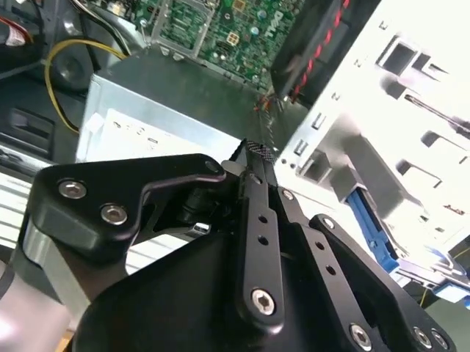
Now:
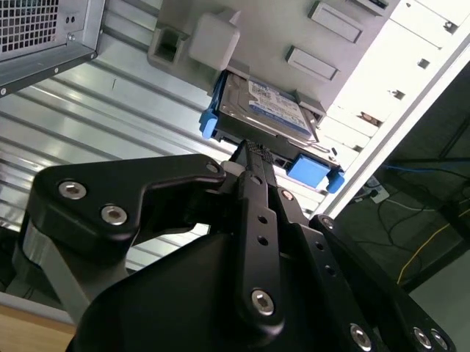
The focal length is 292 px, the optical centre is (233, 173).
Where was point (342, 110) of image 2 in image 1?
[434, 203]
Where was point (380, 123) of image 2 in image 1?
[464, 212]
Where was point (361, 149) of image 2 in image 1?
[444, 230]
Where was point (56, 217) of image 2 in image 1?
on the gripper
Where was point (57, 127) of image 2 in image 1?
hidden
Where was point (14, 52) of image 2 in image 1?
hidden
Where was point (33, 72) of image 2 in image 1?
hidden
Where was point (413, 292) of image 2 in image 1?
[429, 306]
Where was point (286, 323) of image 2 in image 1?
on the gripper
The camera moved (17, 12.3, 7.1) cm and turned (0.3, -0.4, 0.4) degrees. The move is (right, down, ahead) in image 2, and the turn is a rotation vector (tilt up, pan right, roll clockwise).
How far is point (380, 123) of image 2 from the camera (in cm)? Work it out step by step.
Match in image 1: (464, 212)
Lens distortion: small
Without the rotation = (464, 212) rotated by (-0.3, 0.4, -0.4) degrees = (468, 212)
Parallax in y = 212 - 123 = 89 px
Pixels from centre = 212 - 173 = 39 px
Depth = (focal length · move down - pixels from centre · move ahead) / parallax = (292 · 12.3 - 39 · 7.1) / 89 = (3591.6 - 276.9) / 89 = 3314.7 / 89 = 37.2 cm
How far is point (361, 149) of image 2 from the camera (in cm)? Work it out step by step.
Match in image 1: (444, 230)
Lens distortion: small
Without the rotation = (444, 230) rotated by (-0.3, 0.4, -0.4) degrees = (448, 230)
Parallax in x = 448 - 361 = 87 px
Pixels from centre = 448 - 233 = 215 px
Depth = (focal length · move right - pixels from centre · move ahead) / parallax = (292 · 17 - 215 · 7.1) / 87 = (4964 - 1526.5) / 87 = 3437.5 / 87 = 39.5 cm
